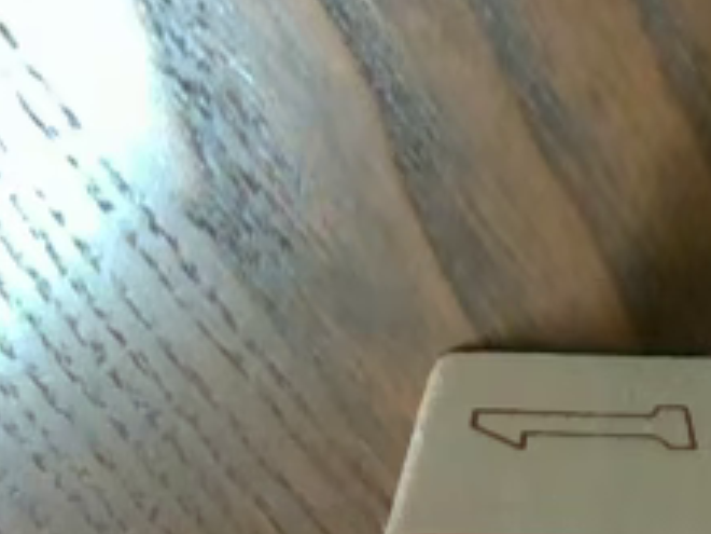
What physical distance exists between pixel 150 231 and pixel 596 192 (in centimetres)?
4.2

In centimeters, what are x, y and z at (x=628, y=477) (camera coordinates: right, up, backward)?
(2.2, -1.7, -8.1)

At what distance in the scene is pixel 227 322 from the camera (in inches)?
4.18

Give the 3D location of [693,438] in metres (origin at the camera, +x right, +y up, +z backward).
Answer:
(0.029, -0.015, -0.086)

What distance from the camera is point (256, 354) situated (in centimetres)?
10.7

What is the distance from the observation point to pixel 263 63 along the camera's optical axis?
97mm

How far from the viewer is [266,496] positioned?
4.42 inches

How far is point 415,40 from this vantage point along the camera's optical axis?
9.4cm

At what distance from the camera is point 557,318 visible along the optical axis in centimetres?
10.0

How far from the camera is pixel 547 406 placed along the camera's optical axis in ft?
0.30

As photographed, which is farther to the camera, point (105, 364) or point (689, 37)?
point (105, 364)

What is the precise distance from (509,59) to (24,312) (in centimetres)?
5.3

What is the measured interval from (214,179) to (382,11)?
0.02m

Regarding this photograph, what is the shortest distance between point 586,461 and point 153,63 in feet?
0.17

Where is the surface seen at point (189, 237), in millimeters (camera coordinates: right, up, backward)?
(-15, 3, -104)

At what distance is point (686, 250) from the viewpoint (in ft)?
0.31

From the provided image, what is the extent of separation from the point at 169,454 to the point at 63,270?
0.070 feet

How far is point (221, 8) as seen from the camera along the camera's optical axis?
9.6 centimetres

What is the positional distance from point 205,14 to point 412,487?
45 mm
